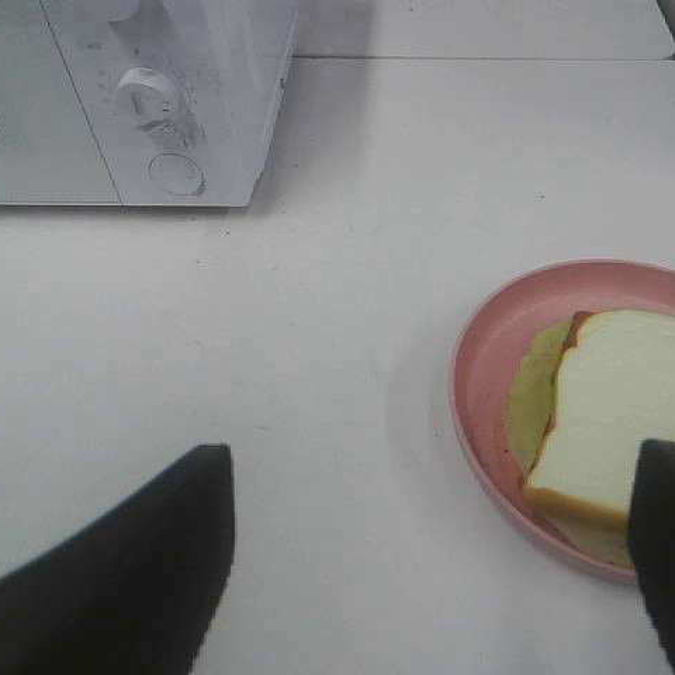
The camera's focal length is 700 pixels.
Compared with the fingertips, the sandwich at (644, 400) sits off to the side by 0.115 m to the right.
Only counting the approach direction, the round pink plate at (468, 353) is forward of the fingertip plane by 0.282 m.
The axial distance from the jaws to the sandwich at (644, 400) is 0.224 m.
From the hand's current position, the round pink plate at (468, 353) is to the right.
